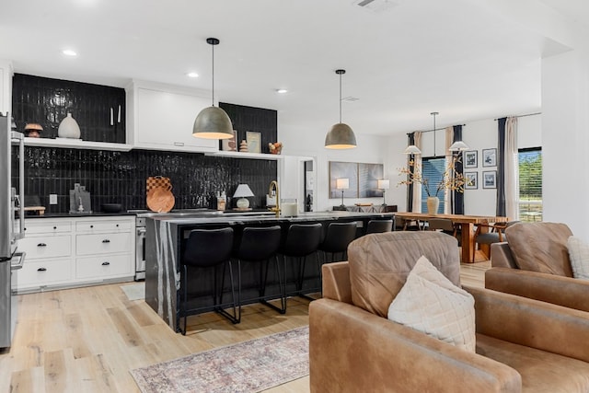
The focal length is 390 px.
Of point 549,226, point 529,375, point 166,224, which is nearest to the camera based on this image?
point 529,375

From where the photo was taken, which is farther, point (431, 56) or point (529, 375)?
point (431, 56)

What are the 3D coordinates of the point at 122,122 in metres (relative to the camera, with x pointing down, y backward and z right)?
(-1.07, -5.73, -2.49)

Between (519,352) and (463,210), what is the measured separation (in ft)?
25.0

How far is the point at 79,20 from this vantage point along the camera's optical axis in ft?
11.5

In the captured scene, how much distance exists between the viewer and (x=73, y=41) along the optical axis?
4008 millimetres

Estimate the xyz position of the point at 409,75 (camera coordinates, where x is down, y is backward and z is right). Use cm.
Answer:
(-161, -525, 154)

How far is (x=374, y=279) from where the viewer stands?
184cm

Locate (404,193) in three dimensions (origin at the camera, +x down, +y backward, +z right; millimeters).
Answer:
(-72, -10328, 2881)

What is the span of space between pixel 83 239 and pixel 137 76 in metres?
2.22

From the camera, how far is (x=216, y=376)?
8.42ft

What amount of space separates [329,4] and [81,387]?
10.8ft

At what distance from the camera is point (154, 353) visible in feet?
9.64

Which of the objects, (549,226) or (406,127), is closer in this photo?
(549,226)

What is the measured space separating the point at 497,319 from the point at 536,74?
434cm

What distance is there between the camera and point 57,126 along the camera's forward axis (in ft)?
17.5

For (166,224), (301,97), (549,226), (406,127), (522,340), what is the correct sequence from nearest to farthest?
(522,340)
(549,226)
(166,224)
(301,97)
(406,127)

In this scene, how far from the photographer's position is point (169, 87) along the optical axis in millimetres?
5621

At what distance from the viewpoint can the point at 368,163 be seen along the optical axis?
10508mm

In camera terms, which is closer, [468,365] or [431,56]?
[468,365]

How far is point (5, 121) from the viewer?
2.91m

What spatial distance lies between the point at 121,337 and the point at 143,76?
11.2ft

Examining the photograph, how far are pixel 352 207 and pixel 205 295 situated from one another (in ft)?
21.2
